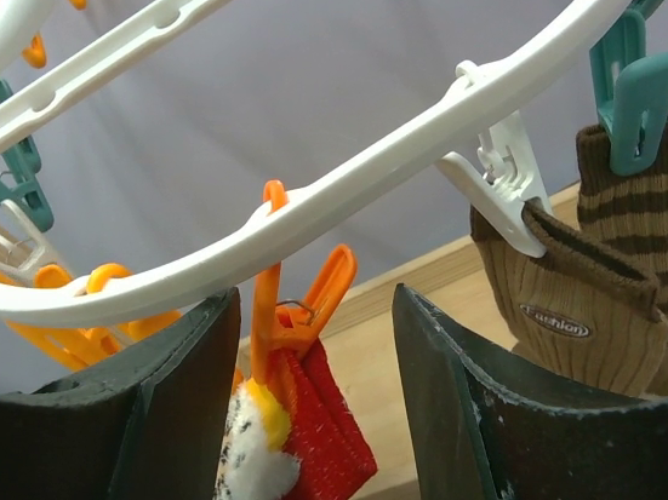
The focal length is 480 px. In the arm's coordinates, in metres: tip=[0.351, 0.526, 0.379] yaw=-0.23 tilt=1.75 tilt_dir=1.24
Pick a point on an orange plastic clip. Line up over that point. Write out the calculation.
Orange plastic clip: at (137, 328)
Where the gripper would land: (314, 296)
Offset right in the image ~ -0.051 m
Offset up in the image ~ -0.008 m
Image right, in the arm's axes = (cos(yaw), sin(yaw)) = (cos(-0.23), sin(-0.23)) = (0.974, -0.228)
Image up, in the arm's axes = (-sin(yaw), cos(yaw)) = (0.228, 0.974)
Move = offset right * image right + offset up * image up = -0.051 * (0.974, -0.228) + (-0.008) * (0.228, 0.974) = (-0.051, 0.004) m
New position = tip + move = (0.351, 0.526) + (-0.051, 0.004) = (0.300, 0.530) m
Distance to move = sqrt((-0.051)**2 + 0.004**2) = 0.051 m
Lined up already (within 0.02 m)? 0.051 >= 0.02, so no
